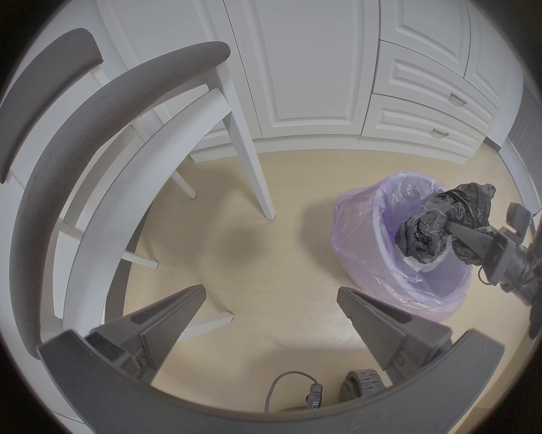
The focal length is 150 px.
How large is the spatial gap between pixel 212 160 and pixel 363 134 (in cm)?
70.3

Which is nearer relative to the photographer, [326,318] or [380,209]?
[380,209]

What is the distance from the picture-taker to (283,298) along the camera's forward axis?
1.191 ft

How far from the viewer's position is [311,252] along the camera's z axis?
1.342 ft

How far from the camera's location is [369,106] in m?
0.37

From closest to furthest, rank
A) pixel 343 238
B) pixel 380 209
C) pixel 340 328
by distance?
pixel 380 209, pixel 343 238, pixel 340 328

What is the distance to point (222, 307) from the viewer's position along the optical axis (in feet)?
1.23

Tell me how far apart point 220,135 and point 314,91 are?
399mm

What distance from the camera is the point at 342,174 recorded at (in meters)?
0.52

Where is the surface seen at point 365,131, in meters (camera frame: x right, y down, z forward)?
(0.374, -0.340, 0.460)

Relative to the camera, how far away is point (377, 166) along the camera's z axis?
19.85 inches

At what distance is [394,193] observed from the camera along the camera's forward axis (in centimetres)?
20.5

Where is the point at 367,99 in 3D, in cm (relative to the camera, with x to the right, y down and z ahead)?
(32.5, -39.7, 35.0)

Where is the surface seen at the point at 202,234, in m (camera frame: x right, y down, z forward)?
(-0.249, 0.062, 0.501)

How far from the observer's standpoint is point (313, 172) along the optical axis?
1.776ft

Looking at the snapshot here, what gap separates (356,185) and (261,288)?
0.47 metres

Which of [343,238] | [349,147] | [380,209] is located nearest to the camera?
[380,209]

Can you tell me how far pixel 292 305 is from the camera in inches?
13.82

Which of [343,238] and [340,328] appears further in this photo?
[340,328]

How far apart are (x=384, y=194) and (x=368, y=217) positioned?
0.06 meters

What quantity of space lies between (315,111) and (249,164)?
0.37 m

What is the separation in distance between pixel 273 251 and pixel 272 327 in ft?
0.70

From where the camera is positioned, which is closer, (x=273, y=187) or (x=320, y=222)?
(x=320, y=222)
